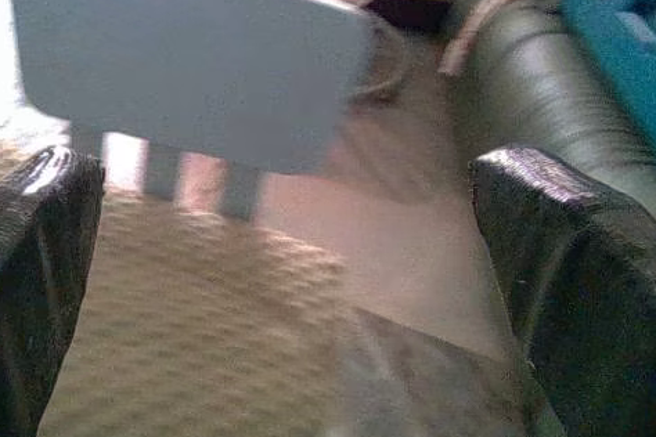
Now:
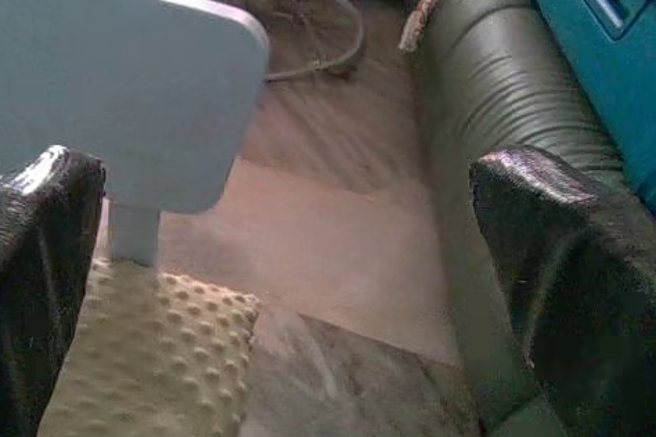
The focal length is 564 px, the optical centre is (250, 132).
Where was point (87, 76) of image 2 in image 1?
[221, 54]
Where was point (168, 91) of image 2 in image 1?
[285, 68]
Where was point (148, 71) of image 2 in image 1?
[271, 50]
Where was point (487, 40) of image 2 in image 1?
[527, 62]
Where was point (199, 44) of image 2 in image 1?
[315, 29]
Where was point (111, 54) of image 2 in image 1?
[243, 36]
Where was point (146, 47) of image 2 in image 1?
[271, 31]
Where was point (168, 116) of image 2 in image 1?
[283, 89]
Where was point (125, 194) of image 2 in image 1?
[238, 156]
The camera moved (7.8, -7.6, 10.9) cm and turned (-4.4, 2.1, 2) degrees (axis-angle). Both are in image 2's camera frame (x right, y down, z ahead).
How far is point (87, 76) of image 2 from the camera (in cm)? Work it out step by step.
Same point in image 1: (221, 54)
Lens distortion: small
Corrected for the turn = (221, 54) rotated by (4.4, -2.1, -2) degrees = (196, 10)
Shift in x = 196 − 87 = 109 px
Pixels from centre = 196 − 250 = -54 px
Depth = (focal length × move right − pixels from centre × move ahead) ÷ shift = (564 × 7.8 − (-54) × 10.9) ÷ 109 = (4399.2 − (-588.6)) ÷ 109 = 4987.8 ÷ 109 = 45.8 cm
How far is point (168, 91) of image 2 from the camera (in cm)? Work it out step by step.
Same point in image 1: (285, 68)
Lens distortion: small
Corrected for the turn = (285, 68) rotated by (4.4, -2.1, -2) degrees = (262, 23)
Shift in x = 262 − 168 = 94 px
Pixels from centre = 262 − 250 = 12 px
Depth = (focal length × move right − pixels from centre × move ahead) ÷ shift = (564 × 7.8 − 12 × 10.9) ÷ 94 = (4399.2 − 130.8) ÷ 94 = 4268.4 ÷ 94 = 45.4 cm
